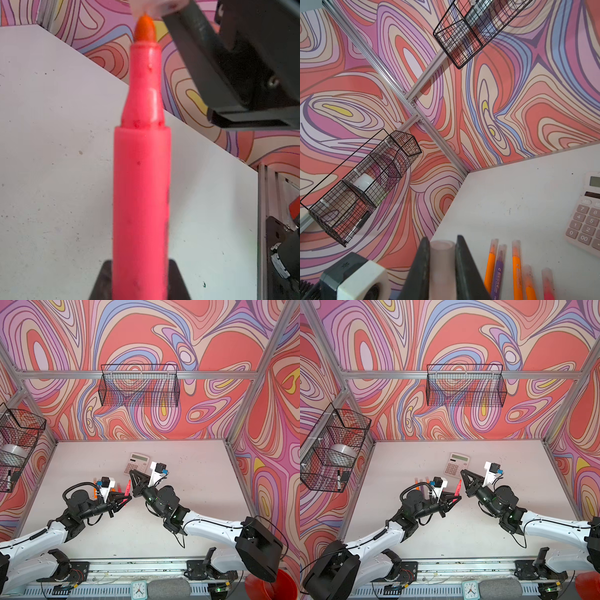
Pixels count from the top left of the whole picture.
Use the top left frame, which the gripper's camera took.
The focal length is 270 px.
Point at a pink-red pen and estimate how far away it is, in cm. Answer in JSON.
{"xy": [141, 189], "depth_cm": 6.6}
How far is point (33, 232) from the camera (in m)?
0.30
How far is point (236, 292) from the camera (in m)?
0.36
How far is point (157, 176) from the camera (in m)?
0.07
